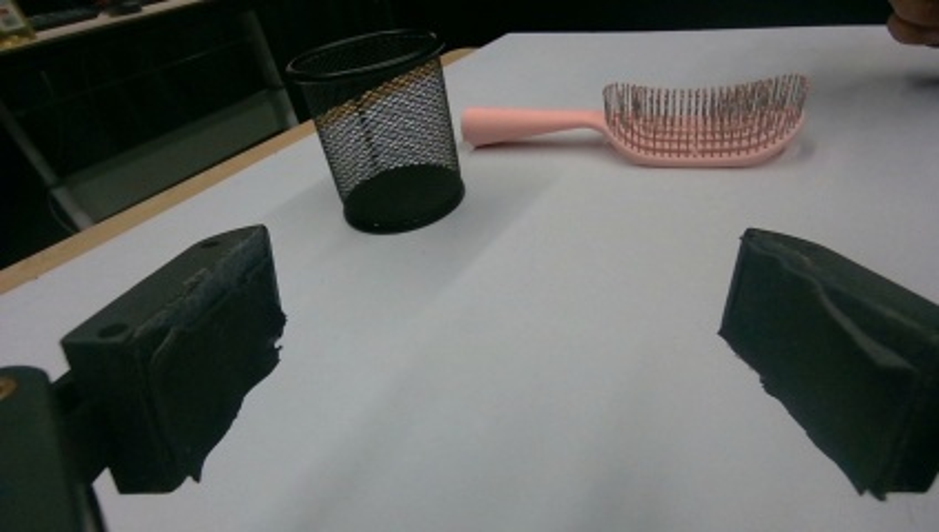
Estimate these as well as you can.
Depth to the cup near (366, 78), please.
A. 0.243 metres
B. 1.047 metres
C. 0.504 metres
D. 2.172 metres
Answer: A
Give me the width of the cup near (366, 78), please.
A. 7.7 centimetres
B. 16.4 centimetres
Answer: A
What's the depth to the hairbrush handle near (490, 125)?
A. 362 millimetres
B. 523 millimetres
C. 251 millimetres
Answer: A
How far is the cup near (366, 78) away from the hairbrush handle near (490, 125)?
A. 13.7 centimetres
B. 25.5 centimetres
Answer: A
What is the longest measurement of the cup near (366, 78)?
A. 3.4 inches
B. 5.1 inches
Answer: B
